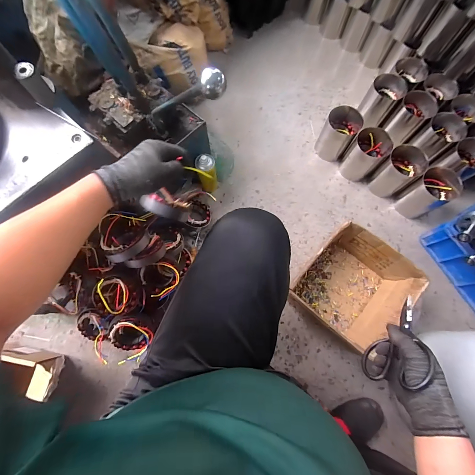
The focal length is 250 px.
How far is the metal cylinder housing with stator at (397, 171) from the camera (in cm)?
90.1
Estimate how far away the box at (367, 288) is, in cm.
78.8
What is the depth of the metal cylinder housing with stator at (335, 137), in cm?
94.3
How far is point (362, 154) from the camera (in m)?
0.861
